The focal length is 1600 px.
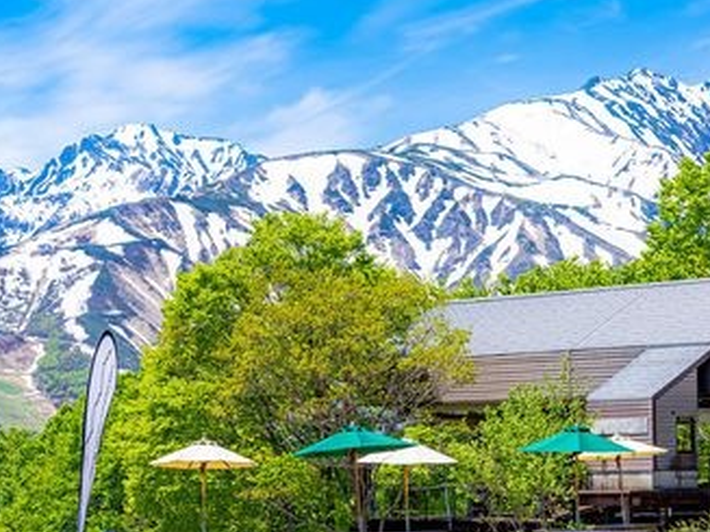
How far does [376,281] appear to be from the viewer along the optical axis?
47.1 metres

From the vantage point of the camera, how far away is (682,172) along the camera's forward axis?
57.7 m

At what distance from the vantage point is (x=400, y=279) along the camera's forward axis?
4506cm

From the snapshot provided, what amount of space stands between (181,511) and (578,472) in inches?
592

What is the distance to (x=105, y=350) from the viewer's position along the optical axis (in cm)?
2310

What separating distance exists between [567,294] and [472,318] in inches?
132

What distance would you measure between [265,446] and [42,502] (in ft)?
127

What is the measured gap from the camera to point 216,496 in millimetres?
48197

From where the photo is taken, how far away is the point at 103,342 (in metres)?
23.7

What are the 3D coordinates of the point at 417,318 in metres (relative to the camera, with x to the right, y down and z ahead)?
(1.71, 1.42, 43.41)

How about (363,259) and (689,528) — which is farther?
(363,259)

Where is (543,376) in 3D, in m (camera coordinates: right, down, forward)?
(5.75, 3.37, 48.48)

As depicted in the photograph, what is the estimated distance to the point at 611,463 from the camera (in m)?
42.7

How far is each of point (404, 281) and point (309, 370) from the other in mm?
4771

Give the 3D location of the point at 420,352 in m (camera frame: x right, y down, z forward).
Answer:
(1.69, 2.26, 41.48)

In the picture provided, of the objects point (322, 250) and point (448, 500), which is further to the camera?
point (322, 250)

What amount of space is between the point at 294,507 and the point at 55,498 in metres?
35.0

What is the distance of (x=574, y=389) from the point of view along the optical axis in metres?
46.7

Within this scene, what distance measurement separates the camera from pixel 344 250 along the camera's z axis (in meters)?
51.3

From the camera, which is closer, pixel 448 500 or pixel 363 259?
pixel 448 500

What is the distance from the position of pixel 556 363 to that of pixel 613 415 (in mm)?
5079
